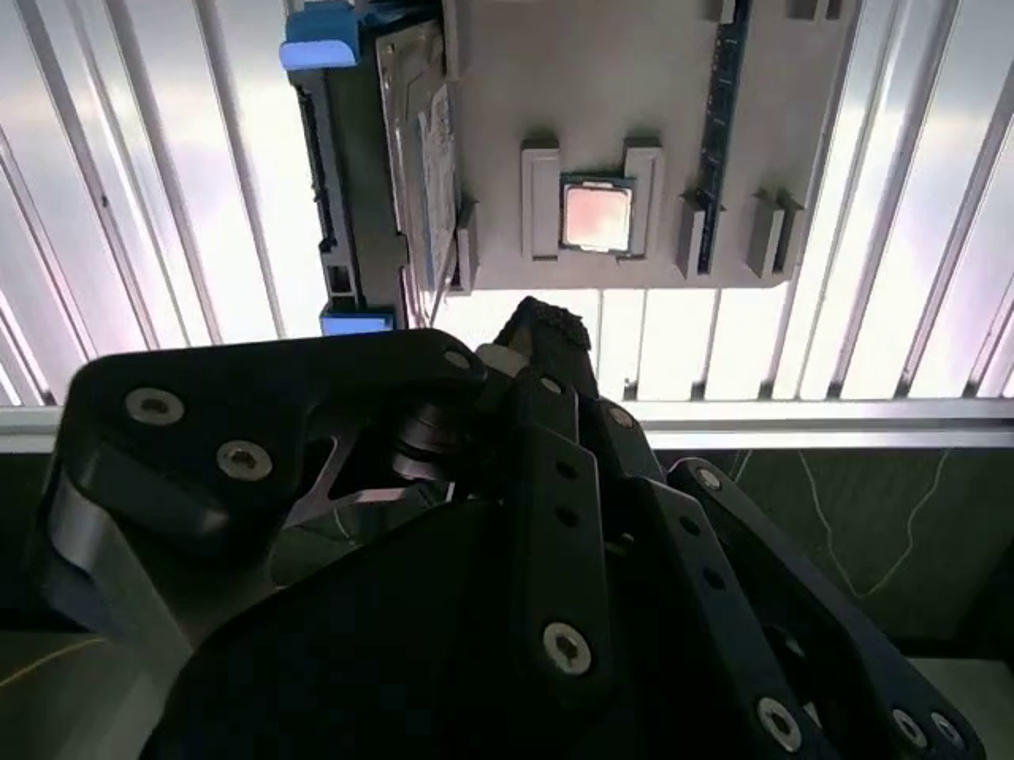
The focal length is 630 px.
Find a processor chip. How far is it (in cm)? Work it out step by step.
Location: (596, 206)
Opposite edges: (597, 182), (597, 250)
Span in the image = 250 - 182 = 68 px
Real span ≈ 3.3 cm
Distance from the camera = focal length × real span / span in the image = 630 × 3.3 / 68 = 30.6 cm
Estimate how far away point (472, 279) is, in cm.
30.5
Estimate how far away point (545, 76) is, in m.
0.277
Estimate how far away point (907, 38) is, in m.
0.272
